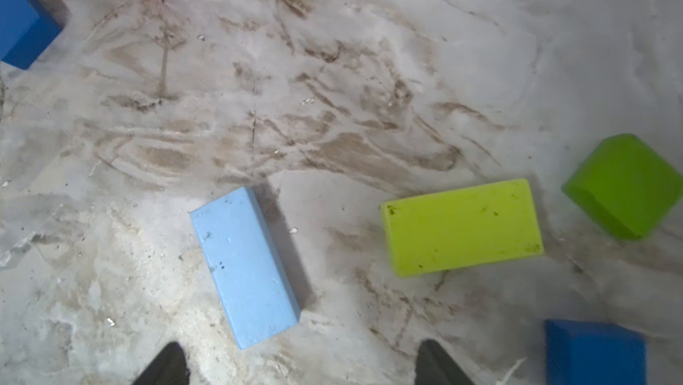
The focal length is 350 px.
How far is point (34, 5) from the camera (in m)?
0.184
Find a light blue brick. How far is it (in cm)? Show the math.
Location: (245, 267)
Endpoints: (213, 280), (278, 254)
Size in pixels = √((278 − 213)² + (280 − 254)²) = 70 px
Real size ≈ 3.1 cm
Distance = focal length × real size / size in pixels = 350 × 3.1 / 70 = 15.5 cm
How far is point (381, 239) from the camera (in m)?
0.165
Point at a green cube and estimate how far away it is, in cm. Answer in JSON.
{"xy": [624, 184], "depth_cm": 14.1}
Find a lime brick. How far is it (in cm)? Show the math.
Location: (461, 226)
Endpoints: (387, 241), (537, 215)
Size in pixels = √((537 − 387)² + (241 − 215)²) = 152 px
Real size ≈ 6.2 cm
Distance = focal length × real size / size in pixels = 350 × 6.2 / 152 = 14.3 cm
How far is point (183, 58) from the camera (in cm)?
18.3
